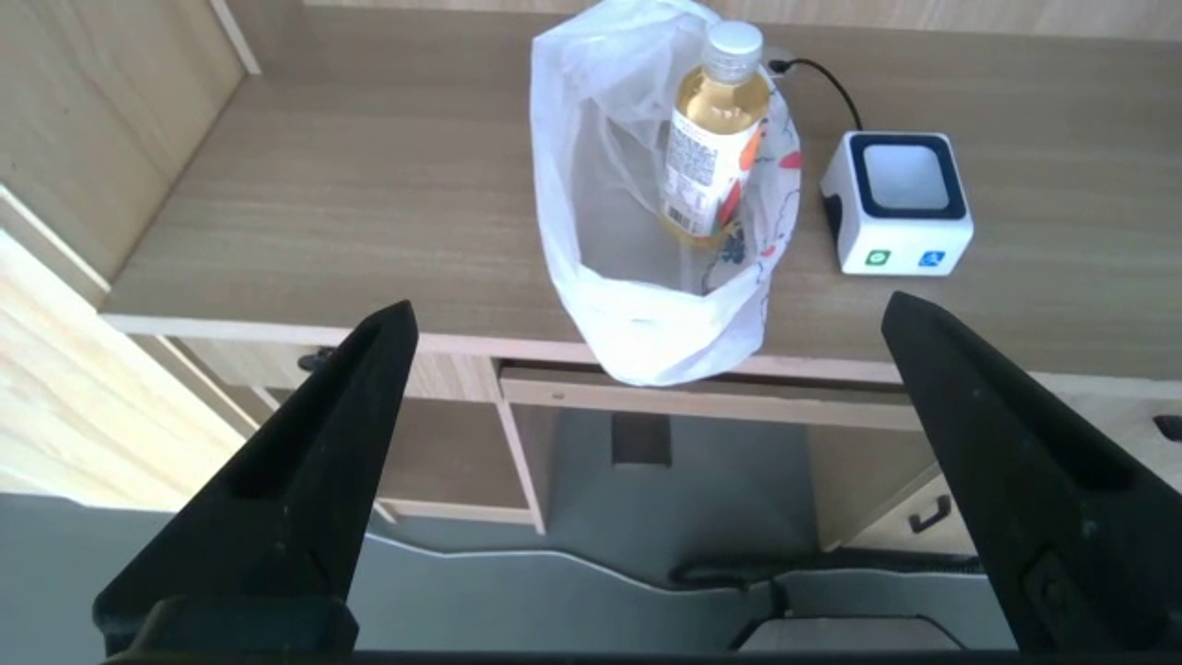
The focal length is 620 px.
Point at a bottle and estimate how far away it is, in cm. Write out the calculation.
Position in the image: (721, 109)
Endpoints: (670, 124), (757, 142)
Size in the image = sqrt((757 - 670)^2 + (142 - 124)^2) = 89 px
Real size ≈ 6.6 cm
Depth = focal length * real size / size in the image = 620 * 6.6 / 89 = 46.0 cm
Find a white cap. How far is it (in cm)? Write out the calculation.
Position in the image: (732, 54)
Endpoints: (704, 51), (761, 51)
Size in the image = 761 - 704 = 57 px
Real size ≈ 3.8 cm
Depth = focal length * real size / size in the image = 620 * 3.8 / 57 = 41.3 cm
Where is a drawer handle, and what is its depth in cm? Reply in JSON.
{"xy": [920, 525], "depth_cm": 80.7}
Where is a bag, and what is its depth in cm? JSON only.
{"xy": [667, 335], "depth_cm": 41.8}
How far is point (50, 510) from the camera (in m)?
1.16
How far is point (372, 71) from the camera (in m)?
0.69
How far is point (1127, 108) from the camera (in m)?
0.65
